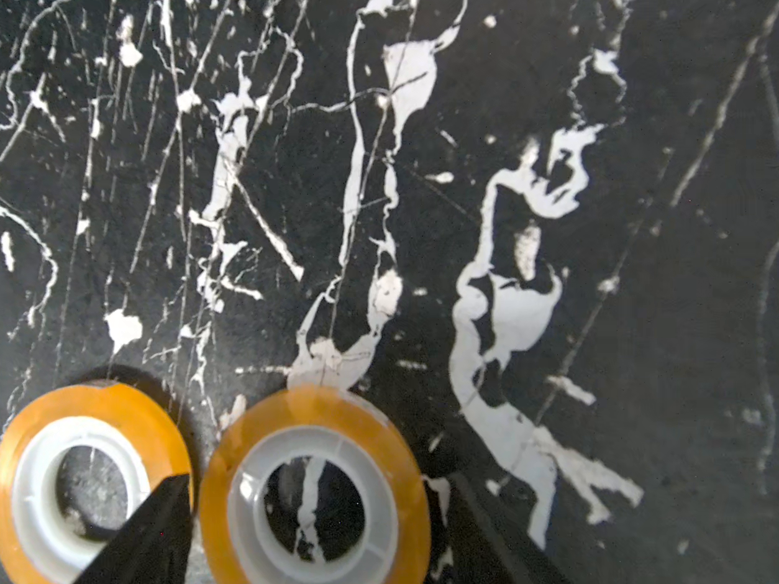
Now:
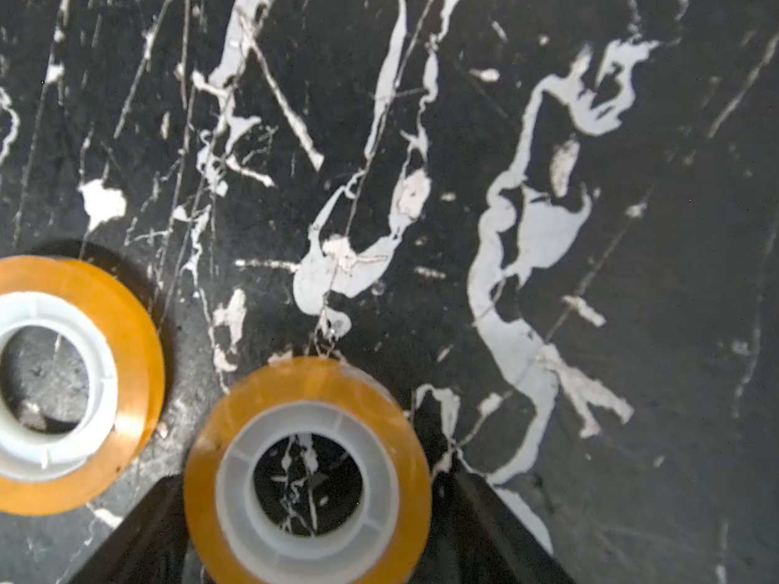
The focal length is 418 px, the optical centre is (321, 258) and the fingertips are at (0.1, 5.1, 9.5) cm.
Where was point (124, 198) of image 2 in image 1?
[140, 322]
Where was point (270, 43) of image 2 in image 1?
[250, 178]
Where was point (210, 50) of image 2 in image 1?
[202, 191]
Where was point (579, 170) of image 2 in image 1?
[543, 253]
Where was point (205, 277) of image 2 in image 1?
[211, 386]
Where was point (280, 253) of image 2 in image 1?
[273, 359]
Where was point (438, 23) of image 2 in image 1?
[392, 139]
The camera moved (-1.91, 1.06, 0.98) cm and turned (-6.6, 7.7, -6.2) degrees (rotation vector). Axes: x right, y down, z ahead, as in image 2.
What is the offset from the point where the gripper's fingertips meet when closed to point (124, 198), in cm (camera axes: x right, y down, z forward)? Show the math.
Same point in image 1: (140, 322)
Lens distortion: small
With the camera's turn undone = (140, 322) rotated by (6.6, -7.7, 6.2) degrees = (67, 252)
Parallax in x = 67 - 124 = -57 px
Pixels from centre = 67 - 321 = -254 px
Depth = (focal length * move right - pixels from centre * move ahead) / parallax = (418 * (-1.91) - (-254) * 0.98) / (-57) = (-798.38 - (-248.92)) / (-57) = -549.46 / (-57) = 9.6 cm
Right of the camera = (x - centre x) * depth / focal length = (124 - 321) * 9.6 / 418 = -4.5 cm
Down from the camera = (y - centre y) * depth / focal length = (198 - 258) * 9.6 / 418 = -1.4 cm
Offset = (right, down, depth) - fingertips = (-4.5, -1.4, 9.6) - (0.1, 5.1, 9.5) = (-4.6, -6.5, 0.1) cm
Between the fingers? no
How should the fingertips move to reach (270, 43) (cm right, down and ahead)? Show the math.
Same point in image 1: (250, 178)
Lens distortion: small
With the camera's turn undone = (250, 178) rotated by (6.6, -7.7, 6.2) degrees = (200, 112)
Parallax in x = 200 - 270 = -70 px
Pixels from centre = 200 - 321 = -121 px
Depth = (focal length * move right - pixels from centre * move ahead) / parallax = (418 * (-1.91) - (-121) * 0.98) / (-70) = (-798.38 - (-118.58)) / (-70) = -679.8 / (-70) = 9.7 cm
Right of the camera: about -1.2 cm
Down from the camera: about -4.7 cm
Offset = (right, down, depth) - fingertips = (-1.2, -4.7, 9.7) - (0.1, 5.1, 9.5) = (-1.3, -9.8, 0.2) cm
Between the fingers? no
